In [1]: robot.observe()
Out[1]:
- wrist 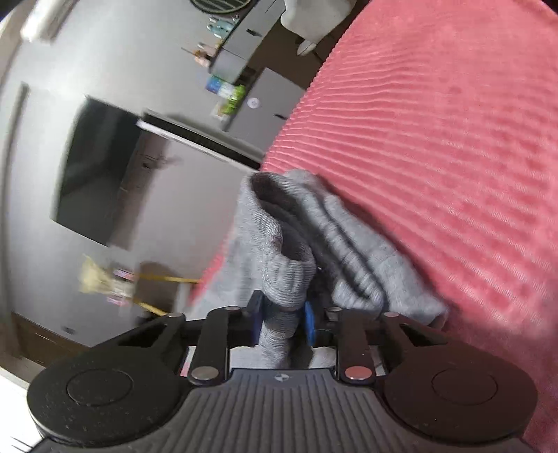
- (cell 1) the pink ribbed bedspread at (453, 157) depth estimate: 0.6 feet.
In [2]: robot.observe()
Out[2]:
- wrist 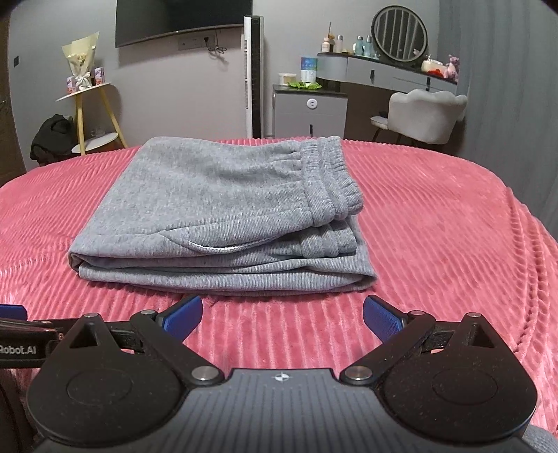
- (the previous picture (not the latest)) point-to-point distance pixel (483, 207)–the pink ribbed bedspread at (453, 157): 0.2 feet.
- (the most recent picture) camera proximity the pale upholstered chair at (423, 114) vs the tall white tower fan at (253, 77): The pale upholstered chair.
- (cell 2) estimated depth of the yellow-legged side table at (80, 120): 3.8 feet.
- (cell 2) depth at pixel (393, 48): 4.4 feet.
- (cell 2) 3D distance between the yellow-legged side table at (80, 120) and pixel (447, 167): 6.2 feet.
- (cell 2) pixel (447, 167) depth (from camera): 1.8 feet.
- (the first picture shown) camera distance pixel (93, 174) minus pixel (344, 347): 4.2 feet.
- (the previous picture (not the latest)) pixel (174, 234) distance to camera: 5.9 feet.
